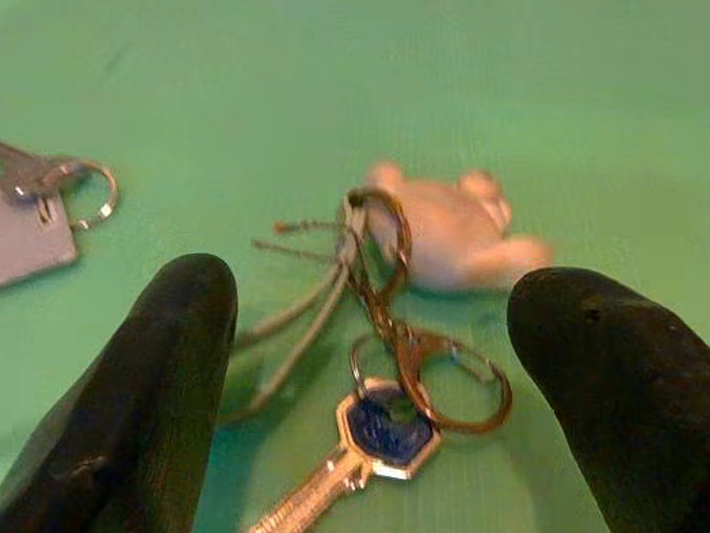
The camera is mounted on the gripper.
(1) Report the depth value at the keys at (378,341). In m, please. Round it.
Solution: 0.12
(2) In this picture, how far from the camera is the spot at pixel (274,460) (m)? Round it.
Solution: 0.11
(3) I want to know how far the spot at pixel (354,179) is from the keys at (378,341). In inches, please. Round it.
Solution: 2
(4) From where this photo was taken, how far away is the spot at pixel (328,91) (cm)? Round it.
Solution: 20
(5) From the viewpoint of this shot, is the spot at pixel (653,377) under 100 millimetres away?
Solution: Yes
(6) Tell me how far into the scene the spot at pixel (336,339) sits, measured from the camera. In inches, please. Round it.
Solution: 5
